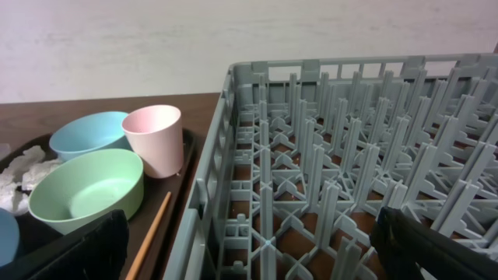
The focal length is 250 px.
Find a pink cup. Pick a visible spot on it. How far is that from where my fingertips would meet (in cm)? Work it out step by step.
Where the fingertips would meet: at (246, 231), depth ≈ 9.5 cm
Pink cup: at (152, 123), depth ≈ 36.1 cm
Ahead = object depth - fingertip depth = 36.1 - 9.5 = 26.6 cm
Right of the fingertips ≈ -13.4 cm
Down from the fingertips ≈ -5.7 cm
Distance = √(ahead² + right² + down²) = √(26.6² + (-13.4)² + (-5.7)²) = 30.3 cm
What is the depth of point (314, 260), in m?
0.24
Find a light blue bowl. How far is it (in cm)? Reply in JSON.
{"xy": [94, 133], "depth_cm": 42.7}
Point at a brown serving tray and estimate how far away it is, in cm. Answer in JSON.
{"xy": [39, 234], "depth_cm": 28.6}
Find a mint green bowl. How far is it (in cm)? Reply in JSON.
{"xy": [94, 186], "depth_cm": 33.6}
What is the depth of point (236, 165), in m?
0.36
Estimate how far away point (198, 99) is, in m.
0.58
